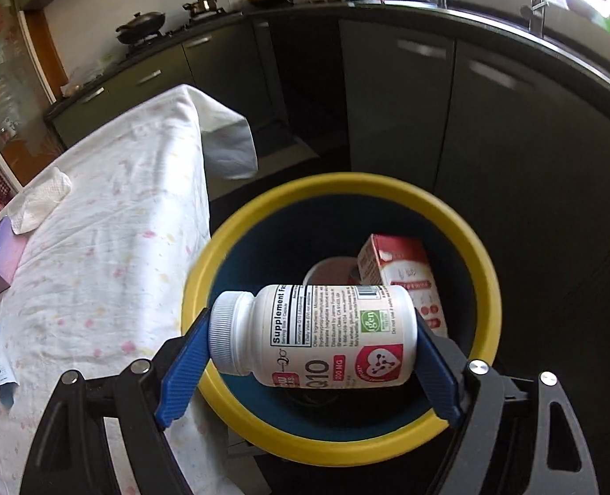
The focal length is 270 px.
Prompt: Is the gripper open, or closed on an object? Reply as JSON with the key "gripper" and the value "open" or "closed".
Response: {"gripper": "closed"}

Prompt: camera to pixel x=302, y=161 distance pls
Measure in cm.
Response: 130.6 centimeters.

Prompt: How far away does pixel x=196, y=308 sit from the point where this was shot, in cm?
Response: 18.7 centimeters.

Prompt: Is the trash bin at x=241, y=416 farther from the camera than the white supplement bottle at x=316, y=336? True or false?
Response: True.

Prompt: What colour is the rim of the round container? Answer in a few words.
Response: It is yellow.

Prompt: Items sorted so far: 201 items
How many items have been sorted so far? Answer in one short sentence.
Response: So far, 201 items have been sorted.

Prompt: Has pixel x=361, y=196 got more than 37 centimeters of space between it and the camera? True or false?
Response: False.

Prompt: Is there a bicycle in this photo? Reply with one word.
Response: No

